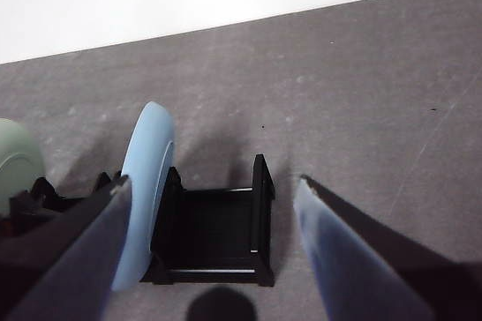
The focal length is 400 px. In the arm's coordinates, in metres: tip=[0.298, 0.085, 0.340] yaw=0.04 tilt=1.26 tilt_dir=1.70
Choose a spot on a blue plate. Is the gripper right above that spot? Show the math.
Blue plate: at (142, 190)
Where the gripper would land: below the image
Error right in the image ≈ -0.104 m
Error up in the image ≈ 0.136 m
Image right, in the arm's axes = (cos(yaw), sin(yaw)) = (cos(0.04), sin(0.04)) = (0.999, 0.040)
Image up, in the arm's axes = (-sin(yaw), cos(yaw)) = (-0.040, 0.999)
Move = error right × image right + error up × image up = -0.104 × (0.999, 0.040) + 0.136 × (-0.040, 0.999) = (-0.109, 0.132) m
New position = tip + move = (0.298, 0.085) + (-0.109, 0.132) = (0.189, 0.217) m
Length of the move = √((-0.109)² + 0.132²) = 0.171 m
Lined up (within 0.02 m)? 0.171 ≥ 0.02, so no
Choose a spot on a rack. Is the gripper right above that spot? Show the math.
Rack: at (217, 233)
Where the gripper would land: below the image
Error right in the image ≈ -0.075 m
Error up in the image ≈ 0.187 m
Image right, in the arm's axes = (cos(yaw), sin(yaw)) = (cos(0.04), sin(0.04)) = (0.999, 0.040)
Image up, in the arm's axes = (-sin(yaw), cos(yaw)) = (-0.040, 0.999)
Move = error right × image right + error up × image up = -0.075 × (0.999, 0.040) + 0.187 × (-0.040, 0.999) = (-0.082, 0.184) m
New position = tip + move = (0.298, 0.085) + (-0.082, 0.184) = (0.216, 0.269) m
Length of the move = √((-0.082)² + 0.184²) = 0.201 m
Lined up (within 0.02 m)? 0.201 ≥ 0.02, so no
